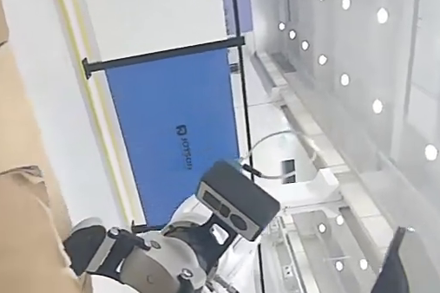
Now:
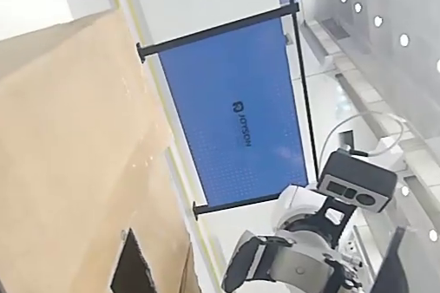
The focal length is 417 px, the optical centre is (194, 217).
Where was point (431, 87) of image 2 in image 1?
[367, 125]
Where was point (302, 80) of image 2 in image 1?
[244, 108]
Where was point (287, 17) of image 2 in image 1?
[234, 48]
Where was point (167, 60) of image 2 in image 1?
[114, 77]
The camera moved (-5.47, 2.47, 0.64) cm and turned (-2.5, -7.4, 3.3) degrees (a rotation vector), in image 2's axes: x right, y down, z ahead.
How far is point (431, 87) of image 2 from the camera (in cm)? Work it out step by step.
Same point in image 1: (367, 125)
Lens distortion: too large to triangulate
Estimated depth ≈ 592.7 cm
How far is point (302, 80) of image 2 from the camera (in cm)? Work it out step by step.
Same point in image 1: (244, 108)
Lens distortion: small
With the camera's turn undone = (244, 108) rotated by (2.5, 7.4, -3.3) degrees = (294, 81)
Shift in x = 294 − 302 = -8 px, too small to triangulate
Estimated depth ≈ 307.9 cm
